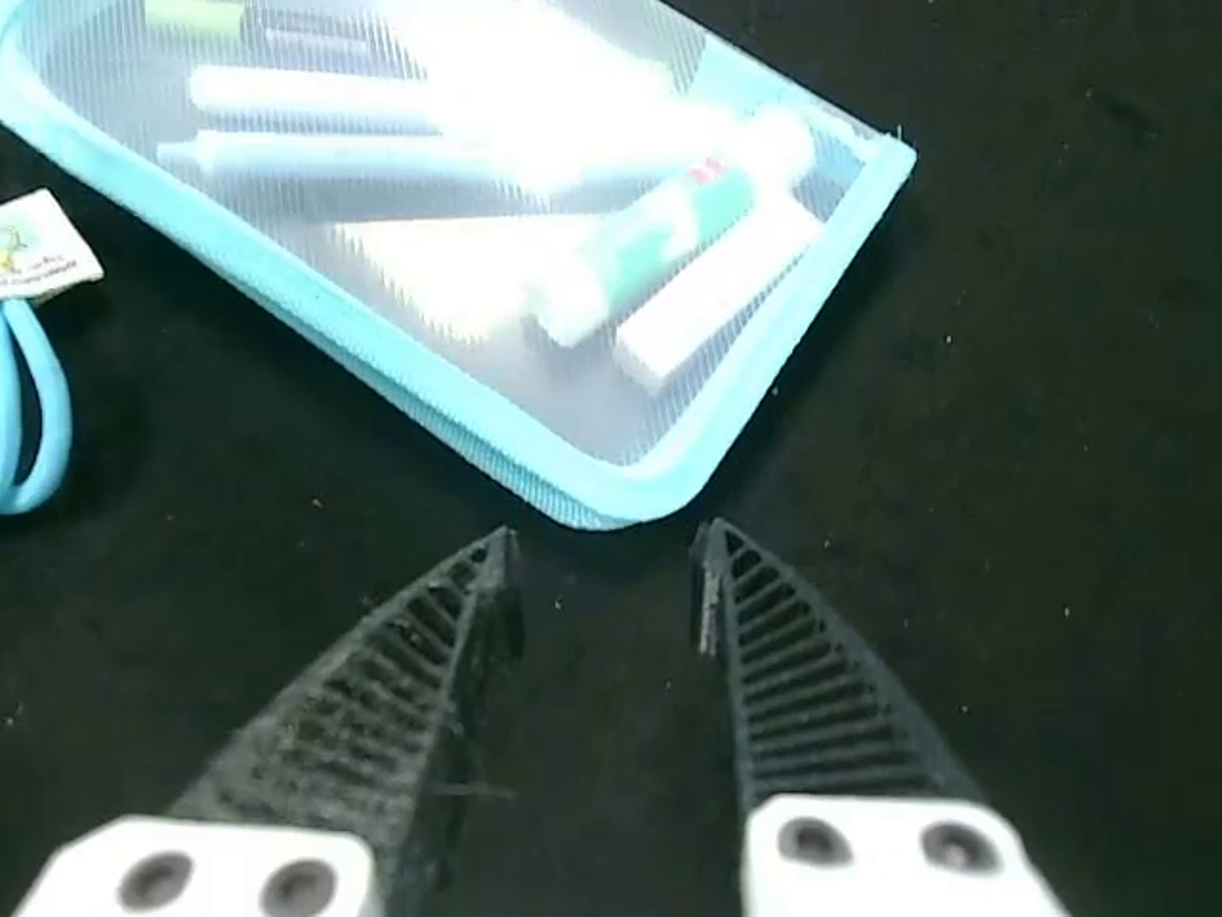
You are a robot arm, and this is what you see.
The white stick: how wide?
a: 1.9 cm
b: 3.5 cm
a
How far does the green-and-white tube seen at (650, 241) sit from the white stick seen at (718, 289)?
2.3 cm
